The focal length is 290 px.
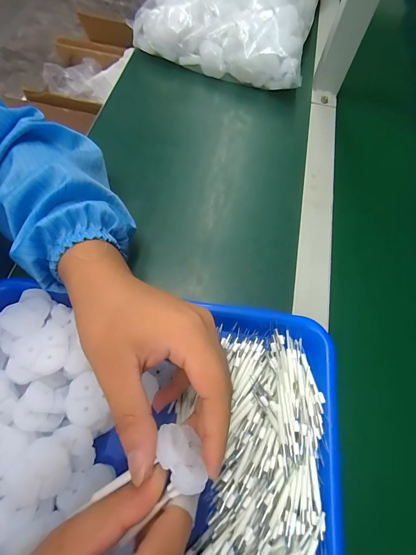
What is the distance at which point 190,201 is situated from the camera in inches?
14.44

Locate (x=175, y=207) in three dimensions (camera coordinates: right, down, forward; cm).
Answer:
(-3.8, -8.7, 36.0)

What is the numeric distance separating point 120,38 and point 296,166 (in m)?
0.810

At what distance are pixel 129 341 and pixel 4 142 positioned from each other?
219 mm

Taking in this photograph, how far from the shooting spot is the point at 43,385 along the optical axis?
0.242 metres

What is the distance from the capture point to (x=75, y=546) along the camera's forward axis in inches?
6.16

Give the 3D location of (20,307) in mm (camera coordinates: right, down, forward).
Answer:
(-159, 25, 263)

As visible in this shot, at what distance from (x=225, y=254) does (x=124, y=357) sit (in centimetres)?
19.5

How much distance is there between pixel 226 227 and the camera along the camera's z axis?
35.6 cm

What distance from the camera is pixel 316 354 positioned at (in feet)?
0.945

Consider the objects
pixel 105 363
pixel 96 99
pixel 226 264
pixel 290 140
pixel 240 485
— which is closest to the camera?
pixel 105 363

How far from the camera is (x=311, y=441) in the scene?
0.804 ft

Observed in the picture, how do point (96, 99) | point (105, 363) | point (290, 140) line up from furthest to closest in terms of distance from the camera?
point (96, 99) → point (290, 140) → point (105, 363)

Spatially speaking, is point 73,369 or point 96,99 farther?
point 96,99

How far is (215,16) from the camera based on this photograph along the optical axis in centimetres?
41.0

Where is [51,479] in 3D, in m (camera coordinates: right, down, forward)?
(-0.108, 0.140, 0.217)

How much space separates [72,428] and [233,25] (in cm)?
52.0

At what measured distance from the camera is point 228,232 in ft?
1.164

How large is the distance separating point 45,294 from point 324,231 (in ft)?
1.008

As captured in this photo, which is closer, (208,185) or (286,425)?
(286,425)

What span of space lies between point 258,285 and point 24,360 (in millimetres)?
235

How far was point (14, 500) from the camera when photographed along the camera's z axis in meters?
0.216

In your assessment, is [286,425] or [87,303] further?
[286,425]
